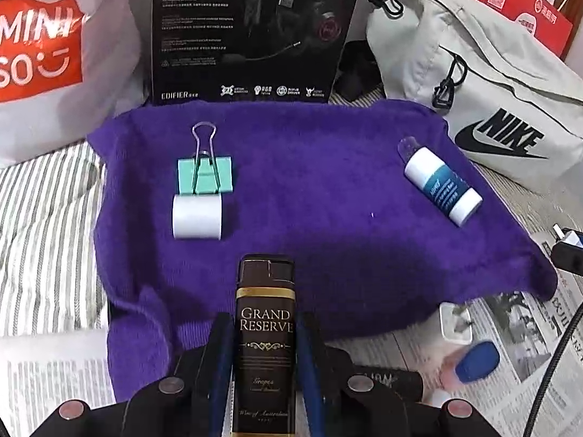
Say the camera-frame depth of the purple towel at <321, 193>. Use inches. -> The purple towel at <321, 193> sits about 10.6 in away.
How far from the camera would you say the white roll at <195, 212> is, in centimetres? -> I'd estimate 20.3 cm.
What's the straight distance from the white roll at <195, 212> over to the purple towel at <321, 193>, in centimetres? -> Straight line: 11.3 cm.
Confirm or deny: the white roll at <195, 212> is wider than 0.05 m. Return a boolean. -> false
